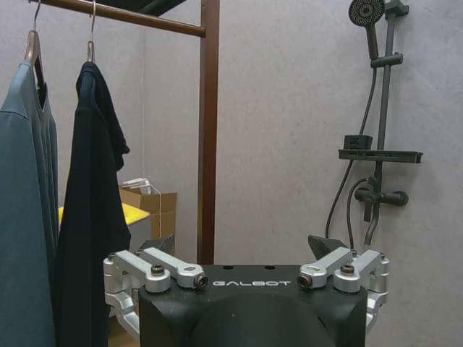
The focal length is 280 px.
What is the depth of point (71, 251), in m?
0.477
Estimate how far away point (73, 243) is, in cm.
47.6
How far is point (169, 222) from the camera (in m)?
2.170
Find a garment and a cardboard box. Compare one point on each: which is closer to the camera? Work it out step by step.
Garment: pixel (94, 227), depth ≈ 51.6 cm
Cardboard box: pixel (148, 202), depth ≈ 207.8 cm
Depths: 51.6 < 207.8
Closer to the camera: garment
